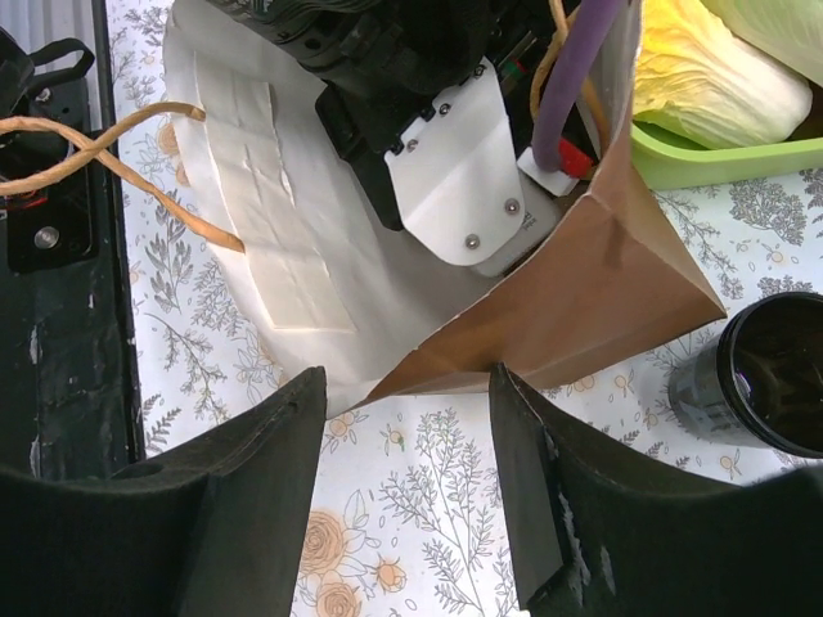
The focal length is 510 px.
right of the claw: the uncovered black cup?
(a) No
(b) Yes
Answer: (b) Yes
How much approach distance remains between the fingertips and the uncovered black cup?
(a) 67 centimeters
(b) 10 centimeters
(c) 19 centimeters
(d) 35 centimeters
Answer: (b) 10 centimeters
